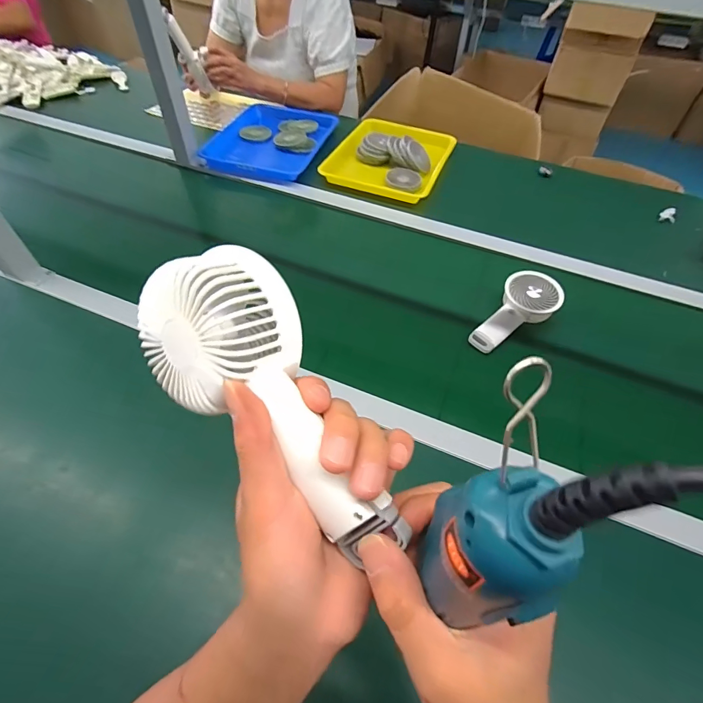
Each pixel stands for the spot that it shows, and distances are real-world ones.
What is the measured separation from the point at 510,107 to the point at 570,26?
1.012 metres

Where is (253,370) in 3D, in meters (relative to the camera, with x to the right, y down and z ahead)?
(-0.048, 0.010, 0.191)

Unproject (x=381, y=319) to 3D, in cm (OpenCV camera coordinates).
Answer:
(4.5, -4.8, 59.5)

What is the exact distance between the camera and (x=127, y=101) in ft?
3.984

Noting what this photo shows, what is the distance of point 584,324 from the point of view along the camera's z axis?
70.8 cm

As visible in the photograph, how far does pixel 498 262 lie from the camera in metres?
0.725

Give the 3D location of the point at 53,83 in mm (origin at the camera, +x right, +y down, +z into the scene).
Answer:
(-840, -754, 1131)

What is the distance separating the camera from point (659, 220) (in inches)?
33.14

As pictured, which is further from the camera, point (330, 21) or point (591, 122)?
point (591, 122)

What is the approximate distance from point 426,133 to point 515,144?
42.8cm

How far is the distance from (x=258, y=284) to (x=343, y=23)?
120.9 cm

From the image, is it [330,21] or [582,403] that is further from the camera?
[330,21]

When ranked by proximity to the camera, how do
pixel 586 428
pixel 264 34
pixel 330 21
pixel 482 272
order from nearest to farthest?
pixel 586 428 < pixel 482 272 < pixel 330 21 < pixel 264 34

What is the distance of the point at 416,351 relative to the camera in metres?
0.585

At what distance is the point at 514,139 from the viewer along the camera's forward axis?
126.8 cm

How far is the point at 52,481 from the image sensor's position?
448 mm

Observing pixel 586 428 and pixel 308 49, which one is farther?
pixel 308 49

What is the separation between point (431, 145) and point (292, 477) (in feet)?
3.274

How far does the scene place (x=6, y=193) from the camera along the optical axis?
87.4 centimetres

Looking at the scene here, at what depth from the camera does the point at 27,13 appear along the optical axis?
1.463 m

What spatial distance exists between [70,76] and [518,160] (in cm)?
127.6

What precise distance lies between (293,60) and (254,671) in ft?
4.537

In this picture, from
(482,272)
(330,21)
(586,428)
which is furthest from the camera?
(330,21)
